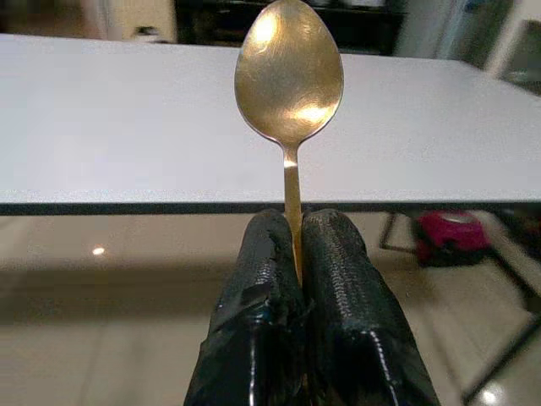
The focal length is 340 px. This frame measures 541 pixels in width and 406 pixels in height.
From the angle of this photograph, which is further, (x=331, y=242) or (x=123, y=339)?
(x=123, y=339)

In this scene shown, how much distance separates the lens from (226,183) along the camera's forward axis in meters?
0.34

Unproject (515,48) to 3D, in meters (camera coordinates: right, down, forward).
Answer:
(0.781, -0.482, 1.095)

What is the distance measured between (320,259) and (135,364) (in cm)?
88.9

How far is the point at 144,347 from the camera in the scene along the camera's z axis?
836 mm

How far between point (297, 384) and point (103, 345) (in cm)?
93.6

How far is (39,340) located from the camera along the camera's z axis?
2.744 feet

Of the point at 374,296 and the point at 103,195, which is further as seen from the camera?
the point at 103,195

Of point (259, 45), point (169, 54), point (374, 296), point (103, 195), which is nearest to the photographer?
point (374, 296)

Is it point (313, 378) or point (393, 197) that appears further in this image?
point (393, 197)

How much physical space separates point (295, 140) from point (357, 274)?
6.2 centimetres

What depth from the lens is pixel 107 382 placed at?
2.545ft

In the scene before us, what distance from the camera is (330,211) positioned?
9.9cm

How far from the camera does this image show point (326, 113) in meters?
0.12

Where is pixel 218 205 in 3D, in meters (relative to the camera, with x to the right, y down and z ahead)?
(-0.048, 0.005, 0.314)

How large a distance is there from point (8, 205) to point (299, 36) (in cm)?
30.4

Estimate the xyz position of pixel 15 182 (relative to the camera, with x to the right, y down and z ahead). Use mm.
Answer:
(-238, -16, 317)

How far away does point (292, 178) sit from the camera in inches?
4.60

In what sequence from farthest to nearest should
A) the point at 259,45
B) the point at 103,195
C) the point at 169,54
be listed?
the point at 169,54
the point at 103,195
the point at 259,45

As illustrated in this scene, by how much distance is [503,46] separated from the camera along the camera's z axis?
44.00 inches

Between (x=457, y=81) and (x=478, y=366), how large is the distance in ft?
2.34

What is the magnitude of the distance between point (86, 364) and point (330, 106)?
92.2 centimetres

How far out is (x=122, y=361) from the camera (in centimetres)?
80.9
